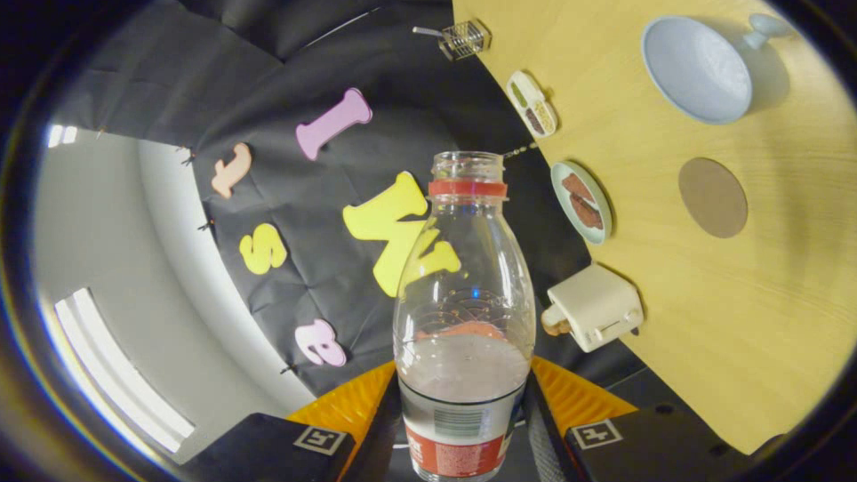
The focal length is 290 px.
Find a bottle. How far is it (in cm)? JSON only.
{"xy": [467, 309], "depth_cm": 9.9}
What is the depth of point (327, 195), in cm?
91.9
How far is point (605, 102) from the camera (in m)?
0.34
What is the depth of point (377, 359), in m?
1.02
